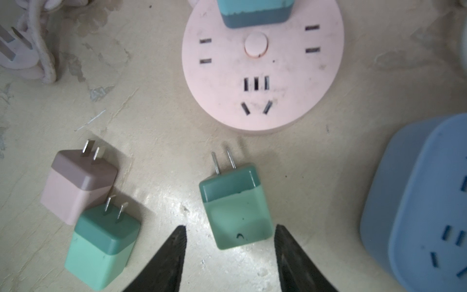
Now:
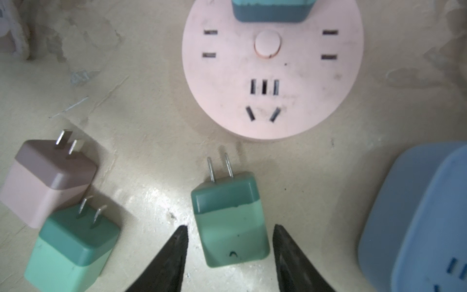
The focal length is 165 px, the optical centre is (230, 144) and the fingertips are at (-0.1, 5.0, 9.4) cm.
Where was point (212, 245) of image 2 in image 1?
[221, 229]
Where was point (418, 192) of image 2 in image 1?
[409, 166]
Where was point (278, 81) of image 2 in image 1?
[268, 77]
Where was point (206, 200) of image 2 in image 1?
[213, 189]
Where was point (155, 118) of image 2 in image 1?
[164, 122]
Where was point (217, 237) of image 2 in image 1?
[225, 221]
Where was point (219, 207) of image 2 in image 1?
[224, 195]
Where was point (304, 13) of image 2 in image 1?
[286, 14]
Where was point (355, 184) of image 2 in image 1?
[353, 166]
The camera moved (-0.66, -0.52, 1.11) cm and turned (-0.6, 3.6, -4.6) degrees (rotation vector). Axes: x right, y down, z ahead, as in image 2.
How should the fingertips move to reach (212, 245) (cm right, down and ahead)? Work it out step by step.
In image 1: (221, 229)
Lens distortion: small
Without the rotation = (221, 229) rotated by (0.6, -3.6, 4.6) degrees = (204, 226)
Disparity in y = 226 − 245 = -19 px
Pixels from centre = 226 − 144 = 82 px
Depth = (focal length × move down − pixels from centre × move ahead) ÷ disparity = (165 × (-0.52) − 82 × 1.11) ÷ (-19) = (-85.8 − 91.02) ÷ (-19) = -176.82 ÷ (-19) = 9.3 cm
Right of the camera ≈ -1.1 cm
Down from the camera ≈ 5.4 cm
From the fingertips = (right, down, depth) − fingertips = (-1.1, 5.4, 9.3) − (-0.1, 5.0, 9.4) = (-1.0, 0.4, -0.1) cm
Between the fingers? yes
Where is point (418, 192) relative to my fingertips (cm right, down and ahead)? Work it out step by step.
In image 1: (409, 166)
Lens distortion: small
Without the rotation = (409, 166) rotated by (0.6, -3.6, 4.6) degrees = (386, 176)
Disparity in x = 386 − 418 = -32 px
Pixels from centre = 386 − 230 = 156 px
Depth = (focal length × move right − pixels from centre × move ahead) ÷ disparity = (165 × (-0.66) − 156 × 1.11) ÷ (-32) = (-108.9 − 173.16) ÷ (-32) = -282.06 ÷ (-32) = 8.8 cm
Right of the camera ≈ 10.1 cm
Down from the camera ≈ 2.4 cm
From the fingertips = (right, down, depth) − fingertips = (10.1, 2.4, 8.8) − (-0.1, 5.0, 9.4) = (10.2, -2.6, -0.6) cm
Between the fingers? no
